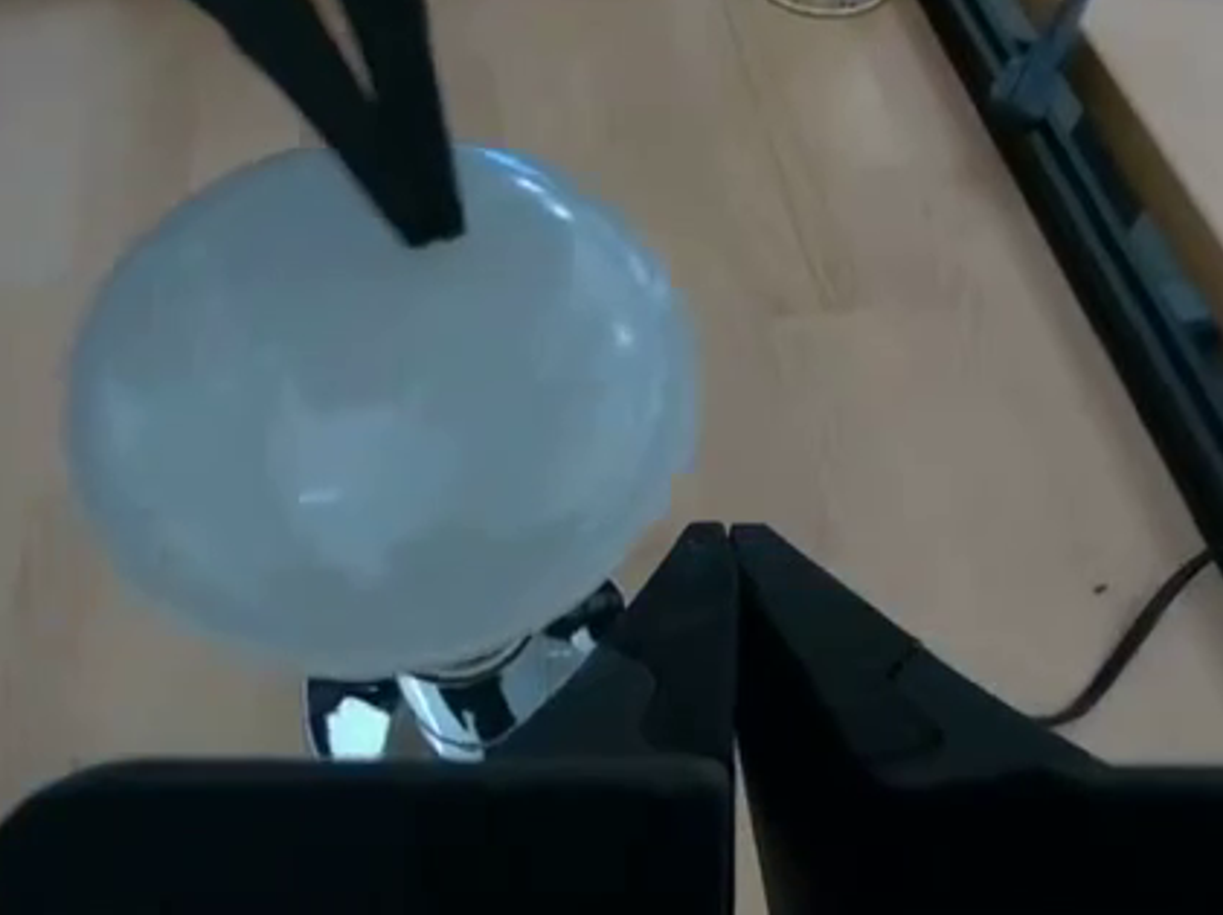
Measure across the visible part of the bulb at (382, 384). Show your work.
Physical size ≈ 5.9 cm
Endpoints: (382, 222), (382, 675)
Size in the image = 675 - 222 = 453 px
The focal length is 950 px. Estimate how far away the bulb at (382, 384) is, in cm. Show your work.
Depth = focal length · physical size / size in the image = 950 · 5.9 / 453 = 12.4 cm
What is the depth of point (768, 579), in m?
0.089
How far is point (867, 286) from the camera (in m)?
0.369
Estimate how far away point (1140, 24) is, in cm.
46.6
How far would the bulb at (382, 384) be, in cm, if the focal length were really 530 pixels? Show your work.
Depth = focal length · physical size / size in the image = 530 · 5.9 / 453 = 6.9 cm
